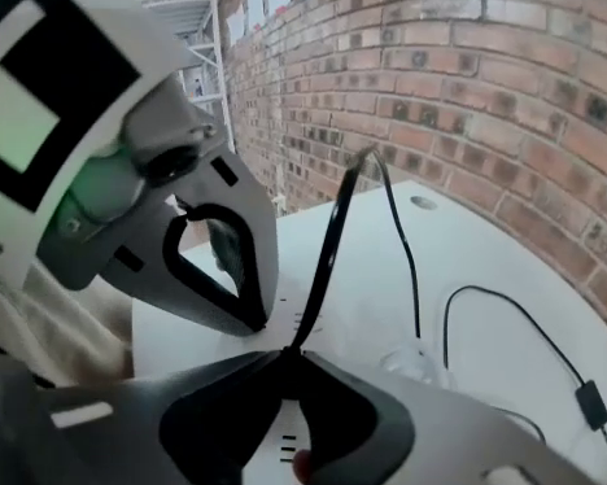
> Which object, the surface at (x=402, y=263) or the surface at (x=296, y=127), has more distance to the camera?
The surface at (x=296, y=127)
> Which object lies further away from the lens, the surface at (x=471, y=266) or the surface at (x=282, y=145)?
The surface at (x=282, y=145)
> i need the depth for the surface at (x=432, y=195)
Around 15.8 in
